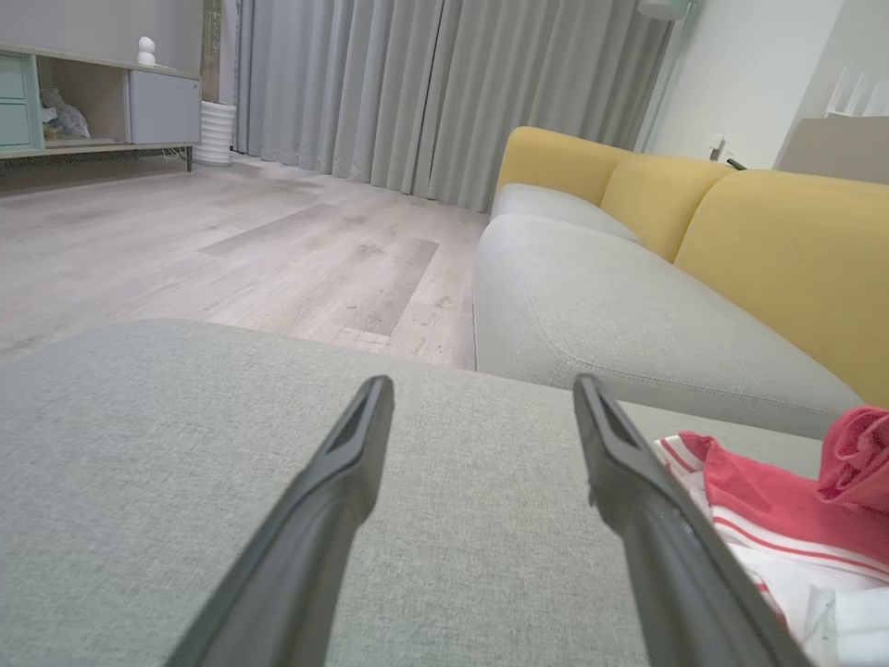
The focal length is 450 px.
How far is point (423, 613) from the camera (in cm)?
18.6
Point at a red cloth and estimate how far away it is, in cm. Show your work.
Position in the image: (876, 510)
Opposite edges: (828, 545), (876, 408)
Size in pixels = sqrt((876 - 828)^2 + (545 - 408)^2) = 145 px
Actual size ≈ 8.4 cm
Distance = focal length * actual size / size in pixels = 450 * 8.4 / 145 = 26.1 cm
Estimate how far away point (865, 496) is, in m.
0.250
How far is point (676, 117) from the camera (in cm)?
264.3
